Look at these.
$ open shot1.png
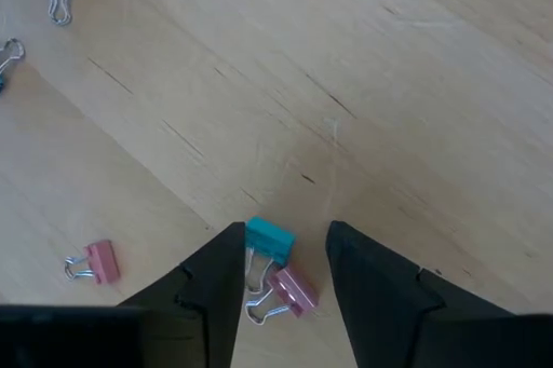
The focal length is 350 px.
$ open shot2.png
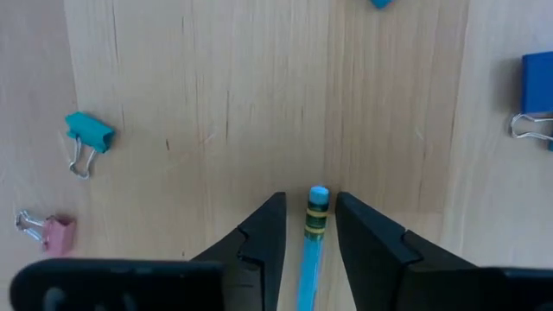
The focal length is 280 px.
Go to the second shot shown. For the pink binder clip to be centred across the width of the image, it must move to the right.
